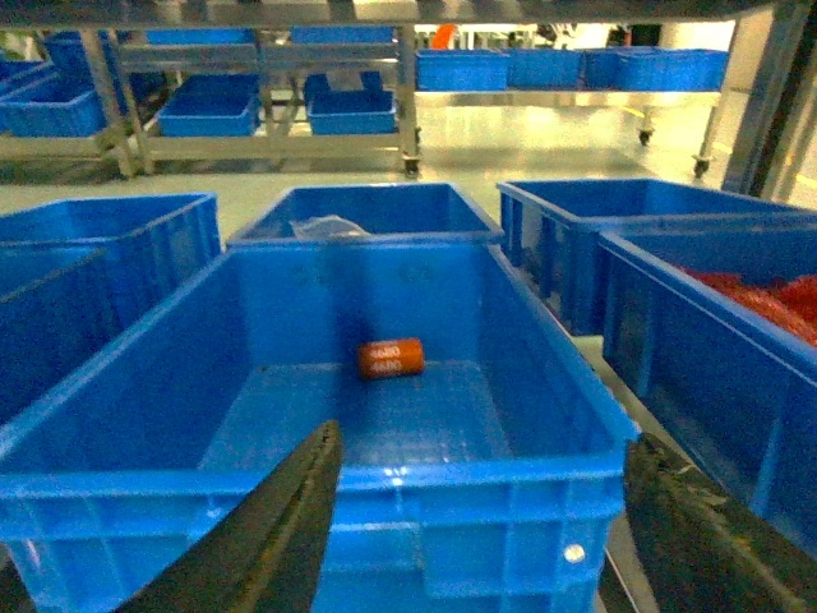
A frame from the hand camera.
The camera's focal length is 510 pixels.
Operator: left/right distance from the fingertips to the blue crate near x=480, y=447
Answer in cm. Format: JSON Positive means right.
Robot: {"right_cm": 5.0}
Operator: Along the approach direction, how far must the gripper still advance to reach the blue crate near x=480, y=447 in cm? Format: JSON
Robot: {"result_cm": 30.7}
